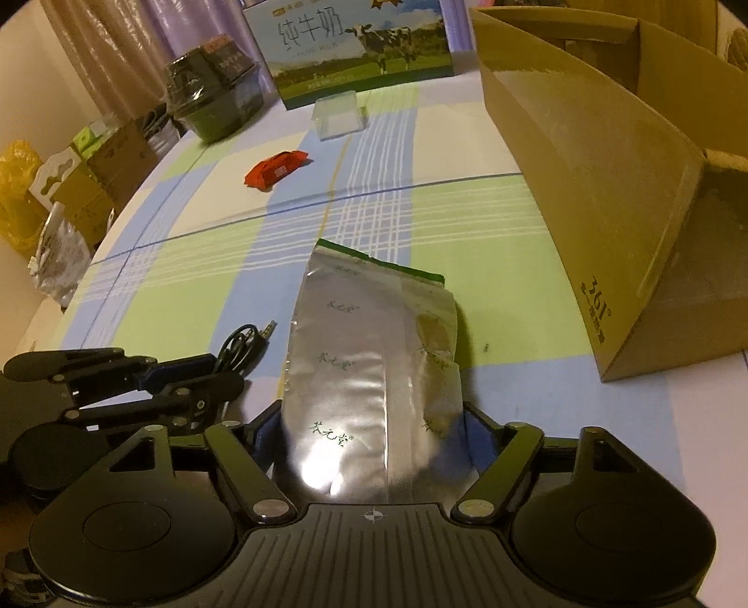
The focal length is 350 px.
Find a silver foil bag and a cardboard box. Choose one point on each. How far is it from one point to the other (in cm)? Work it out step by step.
Silver foil bag: at (372, 395), depth ~ 11.4 cm
Cardboard box: at (632, 159), depth ~ 8.5 cm
Difference in the image plane ~ 11.8 cm
Depth difference = 11.4 - 8.5 = 2.9 cm
Distance = sqrt(difference in the image plane**2 + depth difference**2) = sqrt(11.8**2 + 2.9**2) = 12.2 cm
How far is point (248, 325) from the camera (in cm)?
22.7
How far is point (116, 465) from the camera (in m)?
0.060
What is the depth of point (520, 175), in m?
0.257
